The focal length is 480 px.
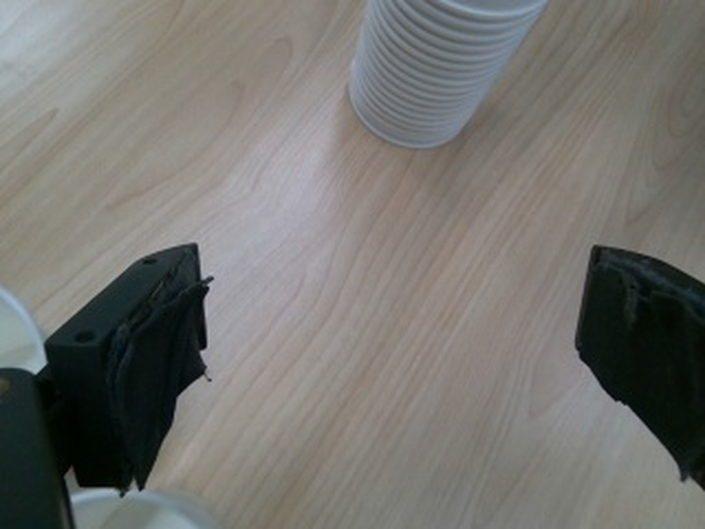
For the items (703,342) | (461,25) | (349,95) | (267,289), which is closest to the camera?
(703,342)

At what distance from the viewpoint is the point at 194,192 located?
0.784 ft

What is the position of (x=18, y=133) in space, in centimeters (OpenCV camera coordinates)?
(-16.6, -6.5, 23.3)

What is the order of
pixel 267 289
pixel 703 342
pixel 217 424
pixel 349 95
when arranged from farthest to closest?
1. pixel 349 95
2. pixel 267 289
3. pixel 217 424
4. pixel 703 342

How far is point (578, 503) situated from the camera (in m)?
0.22

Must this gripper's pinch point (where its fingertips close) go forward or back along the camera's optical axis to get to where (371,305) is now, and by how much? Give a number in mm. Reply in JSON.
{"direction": "forward", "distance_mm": 122}

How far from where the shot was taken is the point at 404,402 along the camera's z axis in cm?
22.4

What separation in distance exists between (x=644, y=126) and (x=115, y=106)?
311 millimetres

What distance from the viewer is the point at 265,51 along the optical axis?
0.27 meters

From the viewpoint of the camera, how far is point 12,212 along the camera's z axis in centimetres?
22.1

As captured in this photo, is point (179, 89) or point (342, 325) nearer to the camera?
point (342, 325)

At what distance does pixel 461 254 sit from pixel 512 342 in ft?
0.17

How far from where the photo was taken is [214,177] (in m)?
0.24

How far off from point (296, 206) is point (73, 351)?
0.19 metres

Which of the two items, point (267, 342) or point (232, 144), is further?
point (232, 144)

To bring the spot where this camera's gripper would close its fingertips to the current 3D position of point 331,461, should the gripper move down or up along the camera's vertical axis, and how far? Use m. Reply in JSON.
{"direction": "down", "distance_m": 0.079}

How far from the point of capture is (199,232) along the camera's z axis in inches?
9.17

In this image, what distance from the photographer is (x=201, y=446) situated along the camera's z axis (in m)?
0.20

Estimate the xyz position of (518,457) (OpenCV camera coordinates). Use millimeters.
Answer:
(78, 90, 224)

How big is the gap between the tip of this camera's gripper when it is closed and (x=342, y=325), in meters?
0.12

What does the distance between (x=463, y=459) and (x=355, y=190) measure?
5.59 inches

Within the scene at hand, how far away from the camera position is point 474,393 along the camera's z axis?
23.1 centimetres

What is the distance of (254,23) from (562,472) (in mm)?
290

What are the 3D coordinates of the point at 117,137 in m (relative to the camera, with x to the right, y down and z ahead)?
(-0.120, -0.065, 0.241)

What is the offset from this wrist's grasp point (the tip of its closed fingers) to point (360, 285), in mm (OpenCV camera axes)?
(-4, 3, 124)

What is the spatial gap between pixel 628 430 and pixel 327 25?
27.6cm
